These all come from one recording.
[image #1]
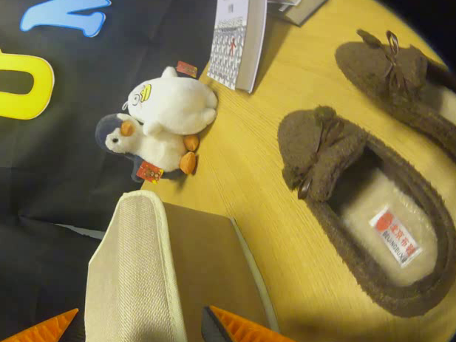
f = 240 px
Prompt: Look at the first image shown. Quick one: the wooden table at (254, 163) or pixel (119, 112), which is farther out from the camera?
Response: pixel (119, 112)

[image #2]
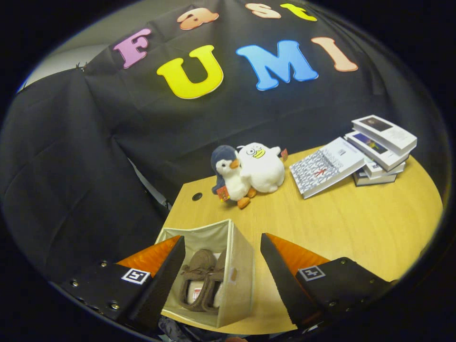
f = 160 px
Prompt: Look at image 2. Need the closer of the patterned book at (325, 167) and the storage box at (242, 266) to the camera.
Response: the storage box

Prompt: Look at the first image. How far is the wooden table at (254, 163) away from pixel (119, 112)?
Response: 582mm

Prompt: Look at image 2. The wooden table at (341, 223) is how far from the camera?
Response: 315mm

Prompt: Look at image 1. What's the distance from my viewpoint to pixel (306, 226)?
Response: 268mm

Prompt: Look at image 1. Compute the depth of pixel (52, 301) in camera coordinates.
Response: 552mm

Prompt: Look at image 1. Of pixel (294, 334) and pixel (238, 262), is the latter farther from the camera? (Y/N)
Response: Y

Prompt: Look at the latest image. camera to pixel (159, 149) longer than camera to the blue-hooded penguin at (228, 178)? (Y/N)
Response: Y

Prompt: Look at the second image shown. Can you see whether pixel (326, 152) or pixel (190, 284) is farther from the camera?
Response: pixel (326, 152)

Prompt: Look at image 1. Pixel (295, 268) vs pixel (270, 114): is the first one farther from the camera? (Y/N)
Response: N

